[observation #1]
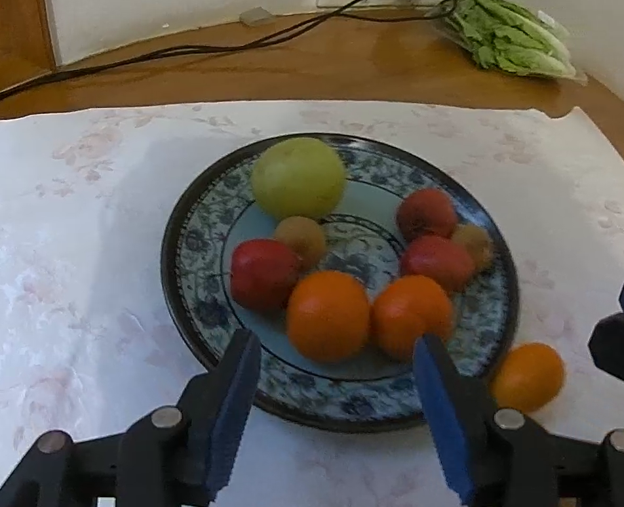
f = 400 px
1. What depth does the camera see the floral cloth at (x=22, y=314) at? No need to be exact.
158 millimetres
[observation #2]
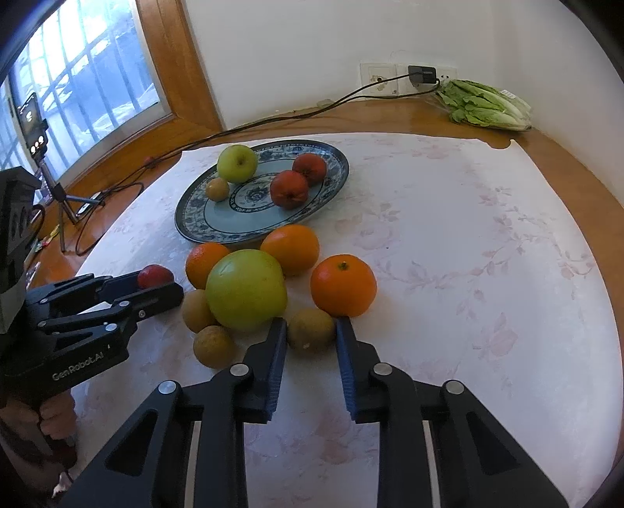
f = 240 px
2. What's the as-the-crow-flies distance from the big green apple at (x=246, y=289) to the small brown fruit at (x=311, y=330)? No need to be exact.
36 millimetres
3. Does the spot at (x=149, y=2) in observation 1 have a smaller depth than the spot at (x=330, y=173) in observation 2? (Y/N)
N
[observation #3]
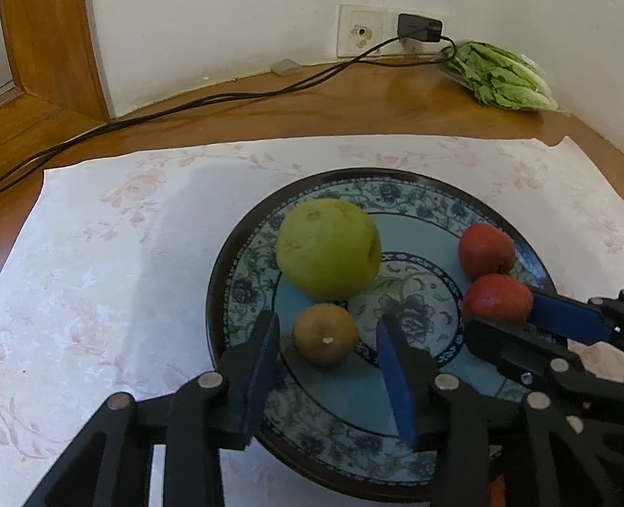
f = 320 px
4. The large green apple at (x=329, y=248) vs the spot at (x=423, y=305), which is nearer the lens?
the large green apple at (x=329, y=248)
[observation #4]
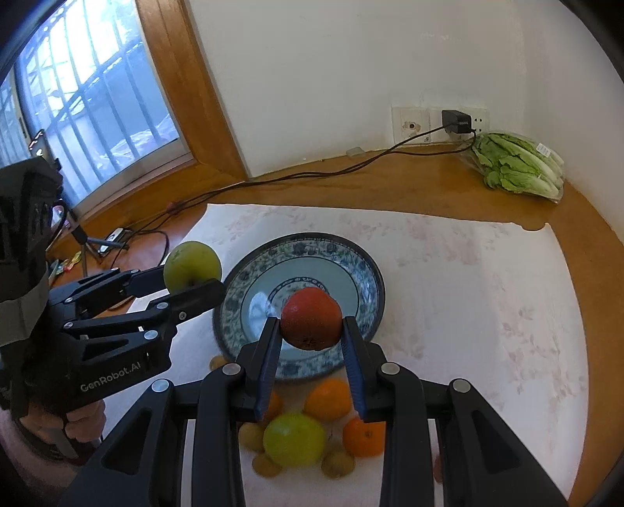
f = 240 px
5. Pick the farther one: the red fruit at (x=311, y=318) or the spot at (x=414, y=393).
the red fruit at (x=311, y=318)
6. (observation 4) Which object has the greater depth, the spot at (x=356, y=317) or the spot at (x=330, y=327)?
the spot at (x=356, y=317)
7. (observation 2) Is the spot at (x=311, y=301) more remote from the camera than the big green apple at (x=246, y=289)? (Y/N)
Y
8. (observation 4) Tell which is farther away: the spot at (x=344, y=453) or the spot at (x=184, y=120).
the spot at (x=184, y=120)
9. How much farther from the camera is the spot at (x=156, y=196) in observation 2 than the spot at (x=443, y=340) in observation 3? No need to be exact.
162 millimetres
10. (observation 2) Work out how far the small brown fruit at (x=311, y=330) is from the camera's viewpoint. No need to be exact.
111 millimetres
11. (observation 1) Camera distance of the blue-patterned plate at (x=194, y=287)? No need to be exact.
171 millimetres
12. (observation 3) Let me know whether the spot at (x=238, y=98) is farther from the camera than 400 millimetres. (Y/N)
N
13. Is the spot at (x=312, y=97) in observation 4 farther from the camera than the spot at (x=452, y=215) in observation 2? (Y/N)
Y
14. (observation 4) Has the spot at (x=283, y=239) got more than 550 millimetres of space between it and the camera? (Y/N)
N
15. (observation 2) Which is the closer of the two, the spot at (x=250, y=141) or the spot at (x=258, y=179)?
the spot at (x=258, y=179)
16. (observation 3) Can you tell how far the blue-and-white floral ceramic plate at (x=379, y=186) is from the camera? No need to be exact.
185 millimetres
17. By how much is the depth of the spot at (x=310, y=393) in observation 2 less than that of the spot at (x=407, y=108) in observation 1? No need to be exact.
205 millimetres
